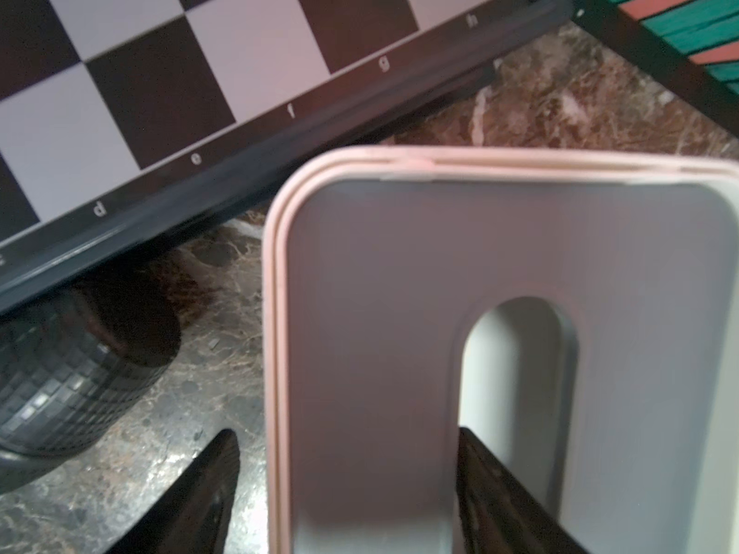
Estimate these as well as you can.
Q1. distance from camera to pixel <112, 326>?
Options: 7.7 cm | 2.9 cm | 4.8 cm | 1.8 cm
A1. 7.7 cm

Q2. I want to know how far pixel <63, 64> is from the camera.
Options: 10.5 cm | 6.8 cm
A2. 6.8 cm

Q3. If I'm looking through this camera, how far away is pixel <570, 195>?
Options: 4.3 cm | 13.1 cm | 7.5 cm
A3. 7.5 cm

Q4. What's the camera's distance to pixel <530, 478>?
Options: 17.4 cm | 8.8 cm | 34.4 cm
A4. 8.8 cm

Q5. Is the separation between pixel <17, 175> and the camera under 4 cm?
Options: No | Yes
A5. No

